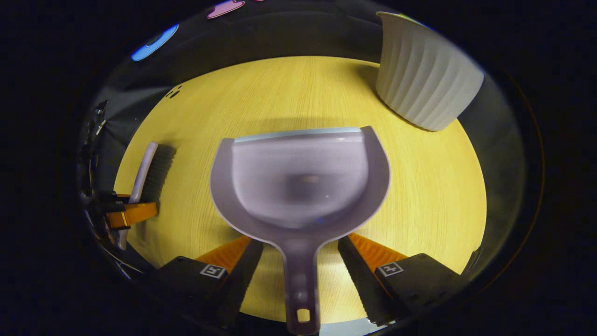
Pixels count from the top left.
**Checking: how far is pixel (300, 211) from my camera right now?
A) 44 millimetres
B) 154 millimetres
C) 23 millimetres
D) 82 millimetres**
B)

**Guess how far pixel (179, 154) is from the lens.
A) 211 millimetres
B) 113 millimetres**
A)

**Say how far pixel (179, 154) is from pixel (417, 191).
A) 246 millimetres
B) 646 millimetres
C) 399 millimetres**
C)

**please estimate depth for pixel (339, 113)
A) 67 millimetres
B) 121 millimetres
C) 218 millimetres
D) 37 millimetres**
C)

